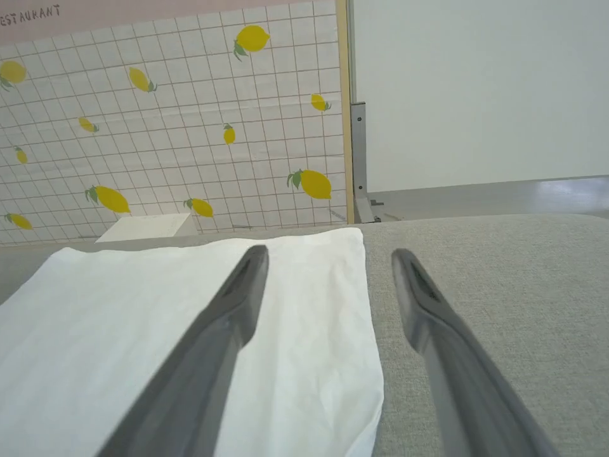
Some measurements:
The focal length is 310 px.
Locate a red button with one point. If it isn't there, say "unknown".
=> unknown
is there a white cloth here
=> yes
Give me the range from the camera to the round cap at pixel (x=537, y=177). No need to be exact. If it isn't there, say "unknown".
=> unknown
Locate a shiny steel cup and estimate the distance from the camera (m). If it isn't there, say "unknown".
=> unknown
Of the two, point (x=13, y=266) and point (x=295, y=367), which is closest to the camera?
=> point (x=295, y=367)
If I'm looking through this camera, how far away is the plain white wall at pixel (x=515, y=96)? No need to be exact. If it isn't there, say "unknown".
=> roughly 0.85 m
